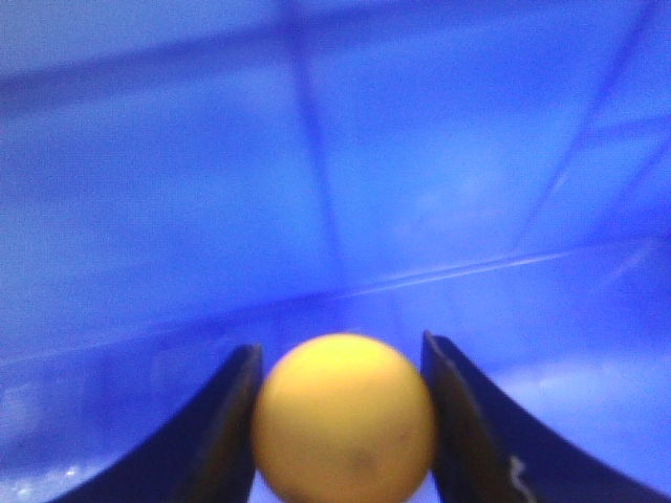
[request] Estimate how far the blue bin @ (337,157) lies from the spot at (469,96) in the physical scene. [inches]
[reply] Roughly 1.2 in.
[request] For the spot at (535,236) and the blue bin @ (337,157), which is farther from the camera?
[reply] Looks like the spot at (535,236).
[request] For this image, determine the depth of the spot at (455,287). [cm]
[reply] Estimated at 19.2 cm.
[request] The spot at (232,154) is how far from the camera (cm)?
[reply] Its depth is about 11.1 cm.
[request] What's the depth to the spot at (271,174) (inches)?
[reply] Maybe 4.7 in.
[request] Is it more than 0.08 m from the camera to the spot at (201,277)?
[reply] yep
